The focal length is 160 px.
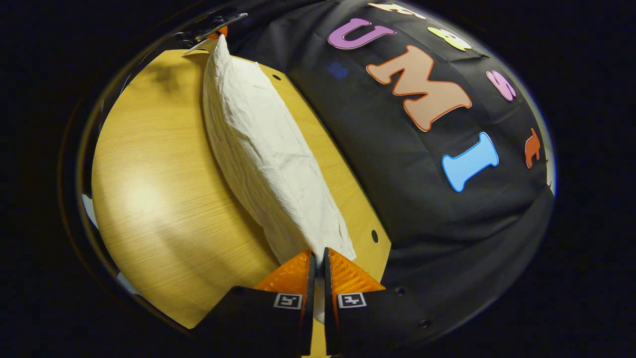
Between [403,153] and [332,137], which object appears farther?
[332,137]

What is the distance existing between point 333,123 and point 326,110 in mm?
83

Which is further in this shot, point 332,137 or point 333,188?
point 332,137

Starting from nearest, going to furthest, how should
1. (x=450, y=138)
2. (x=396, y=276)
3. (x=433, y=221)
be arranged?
(x=450, y=138) < (x=433, y=221) < (x=396, y=276)

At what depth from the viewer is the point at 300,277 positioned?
0.286 feet

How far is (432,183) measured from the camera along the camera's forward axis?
0.498 metres

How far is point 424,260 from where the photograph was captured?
0.604 m

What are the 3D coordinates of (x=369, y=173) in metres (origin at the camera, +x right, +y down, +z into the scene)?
(0.210, -0.044, 0.623)

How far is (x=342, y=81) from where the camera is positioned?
0.546 meters

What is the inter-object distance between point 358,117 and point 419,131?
0.829ft

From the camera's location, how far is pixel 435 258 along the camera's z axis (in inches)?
22.31

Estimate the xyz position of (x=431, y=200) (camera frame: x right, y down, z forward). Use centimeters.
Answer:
(44.6, 7.8, 51.4)

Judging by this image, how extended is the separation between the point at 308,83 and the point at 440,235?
3.348ft

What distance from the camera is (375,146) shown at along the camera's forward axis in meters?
0.579

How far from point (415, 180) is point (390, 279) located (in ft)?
2.048

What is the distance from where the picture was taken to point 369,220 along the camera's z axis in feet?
1.879

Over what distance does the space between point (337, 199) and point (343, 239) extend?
0.472 feet

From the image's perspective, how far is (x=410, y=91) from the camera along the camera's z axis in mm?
425

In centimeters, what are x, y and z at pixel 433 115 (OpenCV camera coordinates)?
(42.0, -28.1, 41.7)

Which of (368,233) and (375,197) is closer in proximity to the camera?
(368,233)

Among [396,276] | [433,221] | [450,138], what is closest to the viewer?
[450,138]

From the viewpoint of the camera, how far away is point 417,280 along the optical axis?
558mm

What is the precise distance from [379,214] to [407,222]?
0.136 metres
